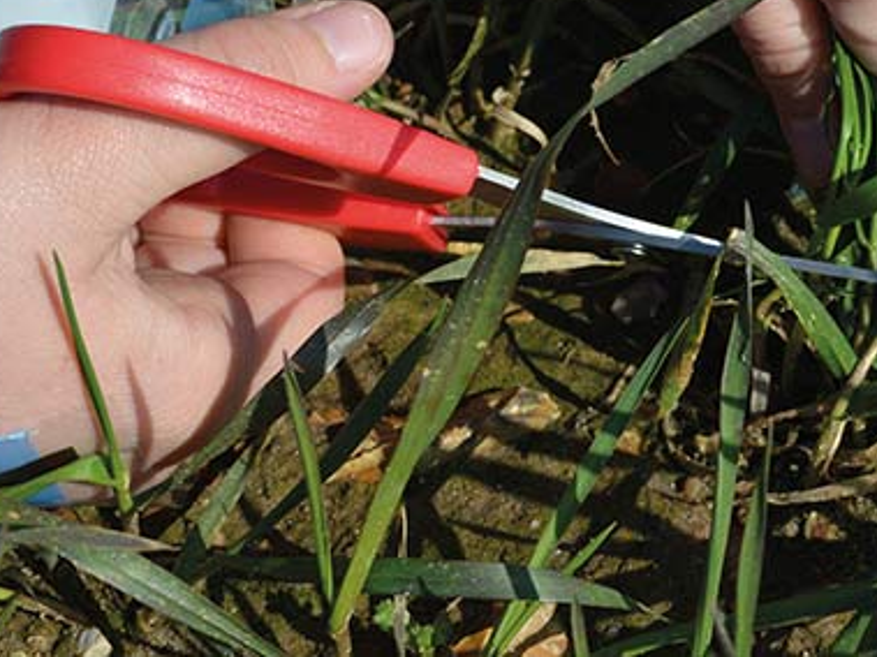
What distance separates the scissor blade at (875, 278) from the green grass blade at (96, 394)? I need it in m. 0.133 metres
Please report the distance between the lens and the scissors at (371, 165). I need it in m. 0.522 metres
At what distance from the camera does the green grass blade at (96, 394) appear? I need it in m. 0.510 metres
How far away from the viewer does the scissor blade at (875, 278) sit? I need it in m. 0.543 metres
